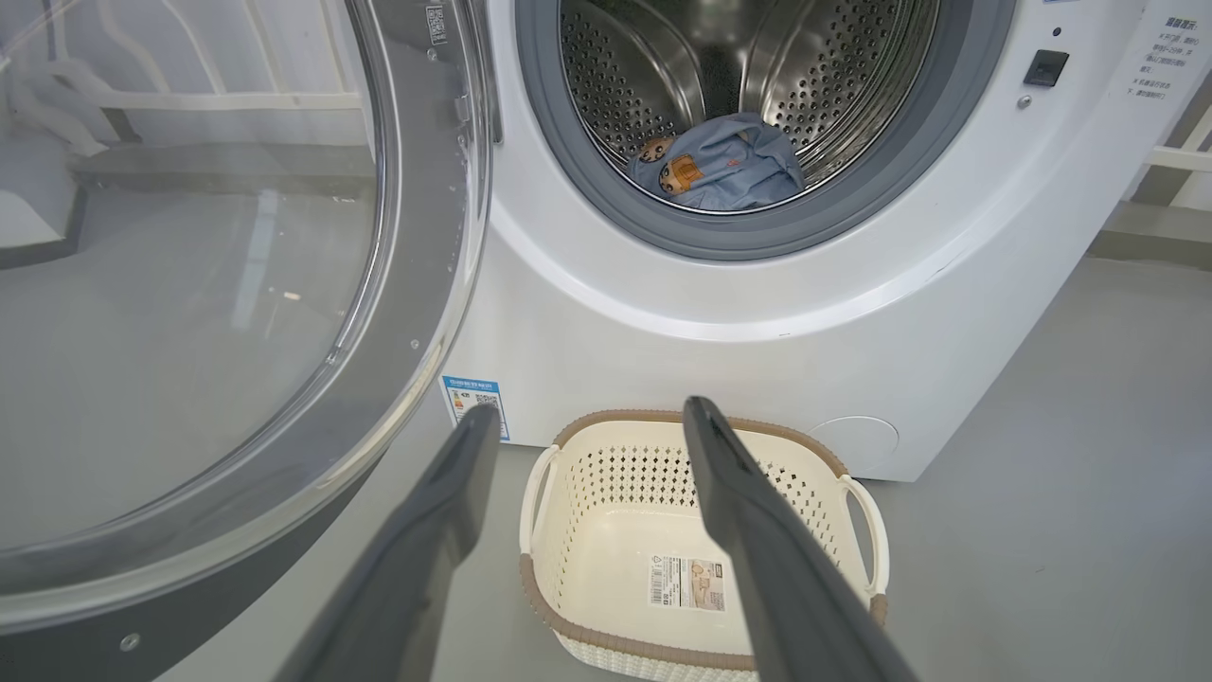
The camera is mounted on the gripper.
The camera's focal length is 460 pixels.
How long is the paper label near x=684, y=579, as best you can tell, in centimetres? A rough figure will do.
around 8 cm

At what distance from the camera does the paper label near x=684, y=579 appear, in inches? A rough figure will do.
Roughly 19 in.

